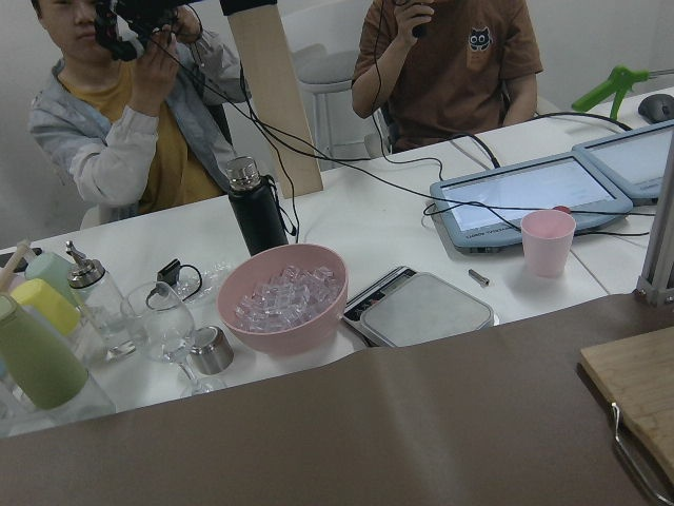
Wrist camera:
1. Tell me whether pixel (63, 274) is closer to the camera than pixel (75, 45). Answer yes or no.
Yes
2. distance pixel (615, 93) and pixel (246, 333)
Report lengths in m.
1.001 meters
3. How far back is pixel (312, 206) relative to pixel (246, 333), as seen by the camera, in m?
0.432 meters
